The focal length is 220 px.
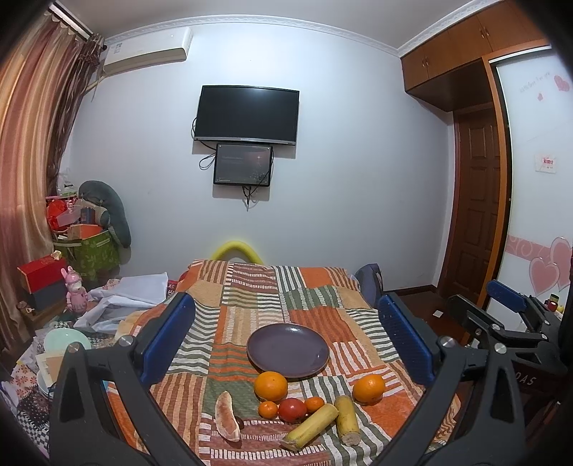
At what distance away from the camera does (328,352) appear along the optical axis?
0.460m

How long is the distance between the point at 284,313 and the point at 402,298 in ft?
5.936

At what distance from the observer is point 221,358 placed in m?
0.420

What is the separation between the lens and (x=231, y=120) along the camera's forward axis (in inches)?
53.64

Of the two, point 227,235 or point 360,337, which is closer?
point 360,337

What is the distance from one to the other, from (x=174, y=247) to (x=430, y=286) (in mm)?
2590

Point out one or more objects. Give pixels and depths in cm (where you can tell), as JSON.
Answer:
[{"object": "wooden door", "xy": [476, 215], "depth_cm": 152.4}, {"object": "TV", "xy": [247, 115], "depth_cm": 137.6}, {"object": "pale green bowl", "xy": [66, 341]}, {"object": "red tomato", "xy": [292, 409], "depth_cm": 27.6}, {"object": "grapefruit wedge", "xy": [227, 415], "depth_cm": 24.8}, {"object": "empty purple plate", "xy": [287, 349], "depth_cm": 48.1}]

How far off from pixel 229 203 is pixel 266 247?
1.443ft

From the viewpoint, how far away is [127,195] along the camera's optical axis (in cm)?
137.7

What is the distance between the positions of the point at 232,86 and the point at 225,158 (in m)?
0.562

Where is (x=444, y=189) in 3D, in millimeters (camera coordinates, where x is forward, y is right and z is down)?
(1881, 1674, -443)

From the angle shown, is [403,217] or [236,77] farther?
[403,217]

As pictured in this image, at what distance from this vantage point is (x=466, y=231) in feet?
5.413

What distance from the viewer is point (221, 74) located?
1336 mm

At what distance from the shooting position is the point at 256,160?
56.93 inches

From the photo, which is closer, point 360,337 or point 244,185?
point 360,337

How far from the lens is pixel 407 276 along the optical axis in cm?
199.1

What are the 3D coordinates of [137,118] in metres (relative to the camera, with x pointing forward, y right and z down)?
(1.276, -1.192, -0.892)
